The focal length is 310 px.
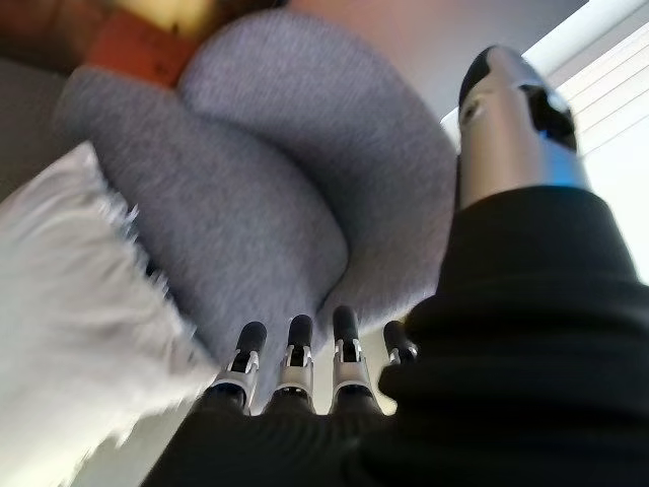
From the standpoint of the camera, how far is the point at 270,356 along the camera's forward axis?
458 mm

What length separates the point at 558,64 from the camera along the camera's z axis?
4.070 feet

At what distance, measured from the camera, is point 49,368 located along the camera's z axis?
0.35 metres

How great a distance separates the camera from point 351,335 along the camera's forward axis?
130 mm

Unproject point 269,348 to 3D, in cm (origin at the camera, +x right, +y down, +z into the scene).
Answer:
(-7.2, 15.1, 46.2)

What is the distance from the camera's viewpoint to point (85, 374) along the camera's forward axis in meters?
0.35

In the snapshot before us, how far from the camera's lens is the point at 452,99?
0.90m

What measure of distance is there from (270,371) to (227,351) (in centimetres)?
6.8

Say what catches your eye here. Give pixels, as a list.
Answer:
- cushion (70, 283)

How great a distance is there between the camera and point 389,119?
853 millimetres

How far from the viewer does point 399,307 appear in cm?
54.1

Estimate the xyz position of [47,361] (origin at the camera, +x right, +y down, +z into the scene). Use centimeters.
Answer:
(-30.2, 12.9, 34.9)
